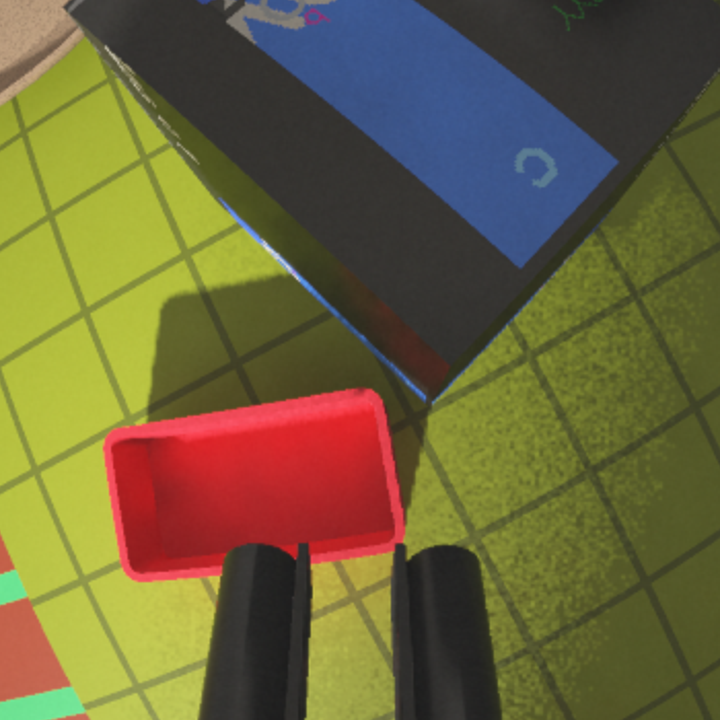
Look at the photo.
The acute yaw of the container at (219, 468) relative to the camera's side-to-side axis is 10 deg.
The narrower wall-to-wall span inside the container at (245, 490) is 3.4 cm.
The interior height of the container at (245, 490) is 2.3 cm.
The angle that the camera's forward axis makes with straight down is 8 deg.
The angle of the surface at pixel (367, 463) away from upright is 90 deg.
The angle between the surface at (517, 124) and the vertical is 90 deg.
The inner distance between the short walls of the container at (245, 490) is 6.5 cm.
